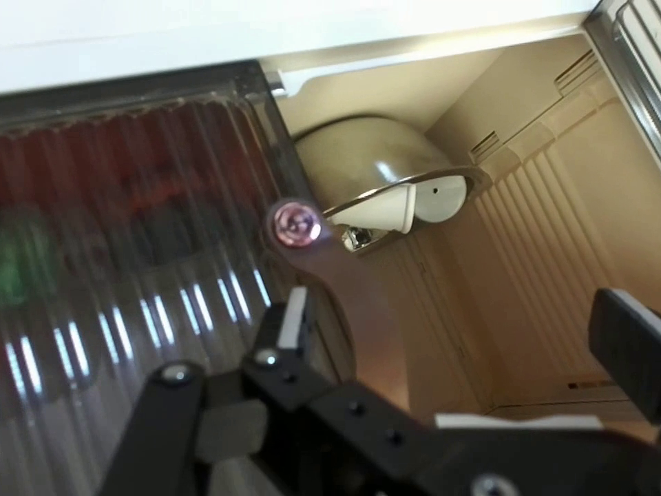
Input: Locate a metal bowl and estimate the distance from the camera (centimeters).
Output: (368, 151), 34.5 cm
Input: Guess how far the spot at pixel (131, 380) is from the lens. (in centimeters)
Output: approximately 14.7 cm
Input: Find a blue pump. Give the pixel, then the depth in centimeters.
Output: not in the image
